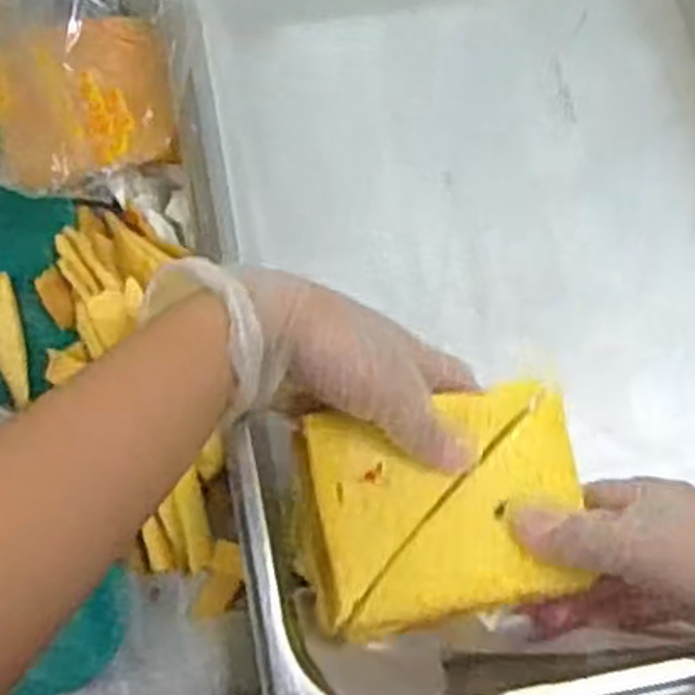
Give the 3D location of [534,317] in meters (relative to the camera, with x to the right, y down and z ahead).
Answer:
(0.101, -0.017, 0.550)

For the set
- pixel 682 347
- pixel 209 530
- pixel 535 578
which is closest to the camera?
pixel 535 578

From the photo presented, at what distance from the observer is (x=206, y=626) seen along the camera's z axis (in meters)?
0.494

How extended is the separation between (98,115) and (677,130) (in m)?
0.325

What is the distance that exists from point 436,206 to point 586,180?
8.7 cm

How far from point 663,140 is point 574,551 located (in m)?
0.265

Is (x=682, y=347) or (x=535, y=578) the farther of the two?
(x=682, y=347)

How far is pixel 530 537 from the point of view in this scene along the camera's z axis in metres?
0.424

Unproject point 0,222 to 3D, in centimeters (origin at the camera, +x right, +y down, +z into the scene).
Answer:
(-18.3, -6.6, 52.3)

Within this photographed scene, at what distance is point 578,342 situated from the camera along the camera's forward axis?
54.6 centimetres

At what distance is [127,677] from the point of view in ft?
1.627

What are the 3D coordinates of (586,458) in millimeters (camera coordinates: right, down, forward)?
(122, 55, 530)

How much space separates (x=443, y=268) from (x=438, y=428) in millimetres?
144

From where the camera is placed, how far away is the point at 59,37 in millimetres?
520

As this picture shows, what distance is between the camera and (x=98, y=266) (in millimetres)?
502

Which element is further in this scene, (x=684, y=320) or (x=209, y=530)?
(x=684, y=320)

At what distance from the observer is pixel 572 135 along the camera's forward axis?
0.576 m

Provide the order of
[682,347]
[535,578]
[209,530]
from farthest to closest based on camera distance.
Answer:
[682,347]
[209,530]
[535,578]

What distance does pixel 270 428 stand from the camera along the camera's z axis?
1.609 ft

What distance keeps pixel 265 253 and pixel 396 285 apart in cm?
7.3

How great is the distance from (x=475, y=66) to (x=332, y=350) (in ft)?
0.888

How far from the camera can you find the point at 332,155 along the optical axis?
566 mm

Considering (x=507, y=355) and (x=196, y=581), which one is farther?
(x=507, y=355)
